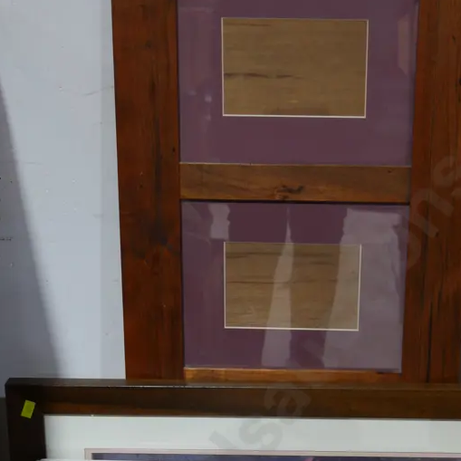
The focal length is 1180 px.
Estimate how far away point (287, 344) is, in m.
1.296
